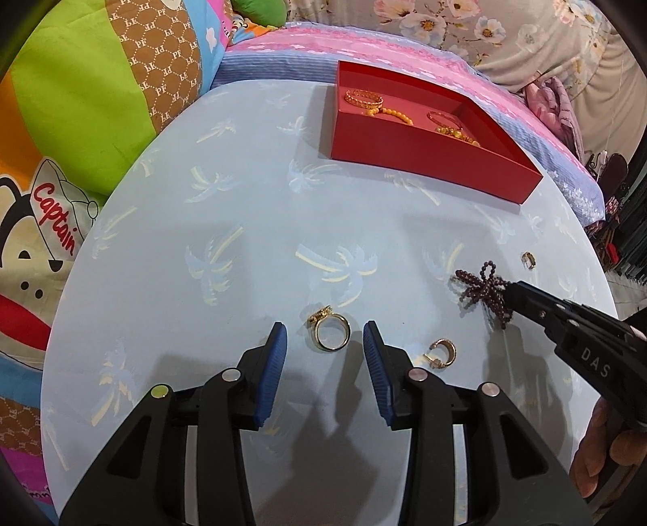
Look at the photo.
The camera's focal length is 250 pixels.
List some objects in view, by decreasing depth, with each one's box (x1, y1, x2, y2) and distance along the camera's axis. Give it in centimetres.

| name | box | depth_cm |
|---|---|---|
| gold bangle | [344, 89, 383, 109] | 31.2 |
| gold bangle | [436, 126, 480, 147] | 28.7 |
| red box | [331, 61, 542, 204] | 19.0 |
| gold ring | [521, 252, 536, 270] | 18.2 |
| gold ring | [308, 305, 351, 352] | 13.1 |
| gold ring | [423, 339, 457, 369] | 12.4 |

